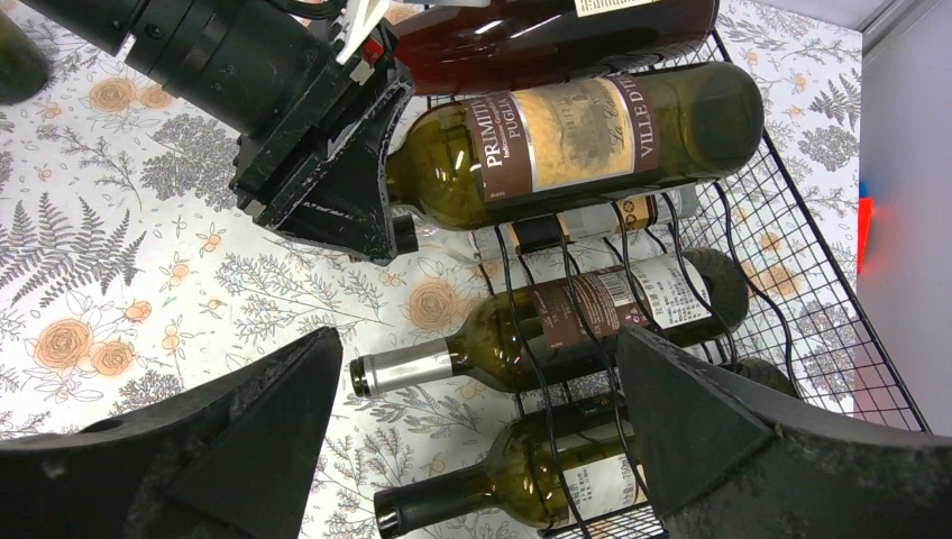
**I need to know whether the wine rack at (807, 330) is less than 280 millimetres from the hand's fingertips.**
no

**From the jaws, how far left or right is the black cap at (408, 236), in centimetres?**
5.3 centimetres left

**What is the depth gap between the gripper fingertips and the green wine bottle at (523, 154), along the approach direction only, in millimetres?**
127 millimetres

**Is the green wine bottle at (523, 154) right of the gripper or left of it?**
right

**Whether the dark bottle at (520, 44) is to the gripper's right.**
yes

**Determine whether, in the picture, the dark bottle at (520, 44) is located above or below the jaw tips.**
above

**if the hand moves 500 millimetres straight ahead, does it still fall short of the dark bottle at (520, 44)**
no

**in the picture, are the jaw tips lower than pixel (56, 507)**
no

